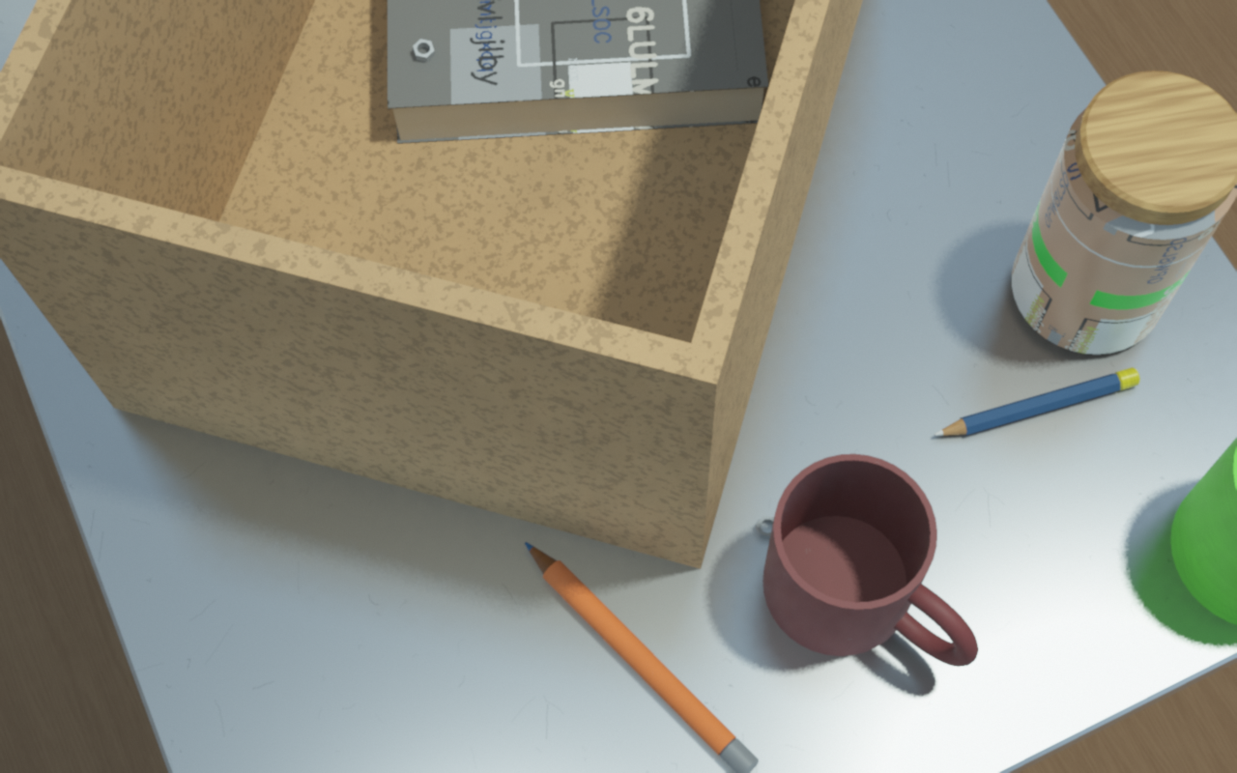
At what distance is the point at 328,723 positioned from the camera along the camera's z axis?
0.78m

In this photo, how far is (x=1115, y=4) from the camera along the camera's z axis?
1702mm

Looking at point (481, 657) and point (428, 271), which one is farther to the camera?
point (428, 271)

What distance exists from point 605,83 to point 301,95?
16.8cm

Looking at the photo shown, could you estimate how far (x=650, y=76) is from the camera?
86.8 cm

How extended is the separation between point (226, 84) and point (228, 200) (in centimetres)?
6.7

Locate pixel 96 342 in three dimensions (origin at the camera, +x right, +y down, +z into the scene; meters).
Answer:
(-0.232, -0.020, 0.758)

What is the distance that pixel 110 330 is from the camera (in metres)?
0.74

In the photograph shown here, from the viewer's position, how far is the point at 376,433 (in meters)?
0.76

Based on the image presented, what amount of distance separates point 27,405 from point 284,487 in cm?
82.0

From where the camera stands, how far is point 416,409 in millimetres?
716

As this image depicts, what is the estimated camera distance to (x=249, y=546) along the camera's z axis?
2.666 feet

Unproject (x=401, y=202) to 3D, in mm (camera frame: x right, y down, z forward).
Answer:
(-112, -95, 882)

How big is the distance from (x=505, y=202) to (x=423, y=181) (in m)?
0.04

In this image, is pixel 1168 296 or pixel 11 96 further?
pixel 1168 296

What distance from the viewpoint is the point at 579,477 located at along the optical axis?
0.74 meters

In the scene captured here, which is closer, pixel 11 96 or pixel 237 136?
pixel 11 96
